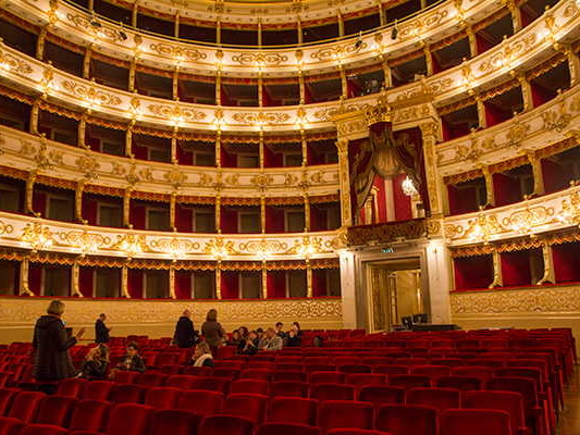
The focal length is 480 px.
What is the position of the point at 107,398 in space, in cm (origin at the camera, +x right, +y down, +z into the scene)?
(-159, 157, 411)

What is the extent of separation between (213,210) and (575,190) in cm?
1176

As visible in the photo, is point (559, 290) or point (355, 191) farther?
point (355, 191)

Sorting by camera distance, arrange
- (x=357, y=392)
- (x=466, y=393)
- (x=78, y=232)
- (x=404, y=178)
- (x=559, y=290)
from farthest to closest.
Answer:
(x=404, y=178) > (x=78, y=232) > (x=559, y=290) > (x=357, y=392) > (x=466, y=393)

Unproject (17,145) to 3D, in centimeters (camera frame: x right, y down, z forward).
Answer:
(-770, -205, 1334)

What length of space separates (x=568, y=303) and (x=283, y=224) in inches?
389

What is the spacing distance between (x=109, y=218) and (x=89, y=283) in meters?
2.43

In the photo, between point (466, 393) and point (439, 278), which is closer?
point (466, 393)

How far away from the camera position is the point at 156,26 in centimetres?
1814

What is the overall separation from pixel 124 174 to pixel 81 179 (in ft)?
4.95

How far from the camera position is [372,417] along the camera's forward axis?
3.14 metres

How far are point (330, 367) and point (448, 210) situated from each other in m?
11.5

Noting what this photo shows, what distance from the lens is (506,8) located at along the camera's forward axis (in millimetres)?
14300

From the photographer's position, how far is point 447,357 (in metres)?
5.63

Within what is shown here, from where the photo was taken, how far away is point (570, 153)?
13170 millimetres

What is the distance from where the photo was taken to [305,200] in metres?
17.4

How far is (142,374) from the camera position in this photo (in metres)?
4.85

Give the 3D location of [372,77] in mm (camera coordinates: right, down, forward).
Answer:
(3151, -5335, 18292)

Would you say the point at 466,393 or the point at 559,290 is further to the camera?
the point at 559,290

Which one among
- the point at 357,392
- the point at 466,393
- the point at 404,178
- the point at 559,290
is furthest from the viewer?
the point at 404,178

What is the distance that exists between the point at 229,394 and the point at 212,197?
533 inches

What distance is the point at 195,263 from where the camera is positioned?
16.6 meters

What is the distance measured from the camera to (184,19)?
723 inches
